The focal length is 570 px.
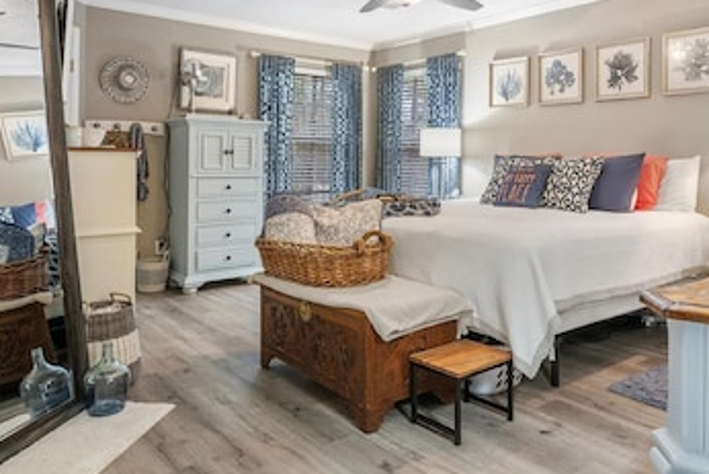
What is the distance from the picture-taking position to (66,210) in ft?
8.89

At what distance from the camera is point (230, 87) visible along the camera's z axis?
556 cm

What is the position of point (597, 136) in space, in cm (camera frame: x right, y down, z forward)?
(198, -83, 445)

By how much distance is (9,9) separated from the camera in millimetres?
2432

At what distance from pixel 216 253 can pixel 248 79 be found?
1.81 meters

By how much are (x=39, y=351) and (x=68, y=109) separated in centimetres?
219

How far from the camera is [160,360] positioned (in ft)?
11.1

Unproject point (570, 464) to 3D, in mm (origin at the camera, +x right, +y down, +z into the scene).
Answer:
(814, 832, 2202)

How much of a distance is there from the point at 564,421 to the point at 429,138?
3372 mm

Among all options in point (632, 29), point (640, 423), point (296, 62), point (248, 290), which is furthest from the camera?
point (296, 62)

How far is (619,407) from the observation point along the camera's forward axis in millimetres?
2655

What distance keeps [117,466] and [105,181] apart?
1616 millimetres

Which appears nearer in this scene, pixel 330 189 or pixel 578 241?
pixel 578 241

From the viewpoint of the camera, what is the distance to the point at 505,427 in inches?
98.8

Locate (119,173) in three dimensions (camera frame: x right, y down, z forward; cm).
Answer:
(-133, -38, 336)

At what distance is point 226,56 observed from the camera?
5.49 metres

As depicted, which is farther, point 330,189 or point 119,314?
point 330,189

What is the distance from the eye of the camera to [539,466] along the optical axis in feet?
7.21

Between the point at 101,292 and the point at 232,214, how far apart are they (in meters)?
1.94

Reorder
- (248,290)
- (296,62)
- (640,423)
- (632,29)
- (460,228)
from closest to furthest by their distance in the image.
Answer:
(640,423) < (460,228) < (632,29) < (248,290) < (296,62)

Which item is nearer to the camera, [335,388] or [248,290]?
[335,388]

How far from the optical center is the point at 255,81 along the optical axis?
18.7ft

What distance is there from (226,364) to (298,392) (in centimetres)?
59
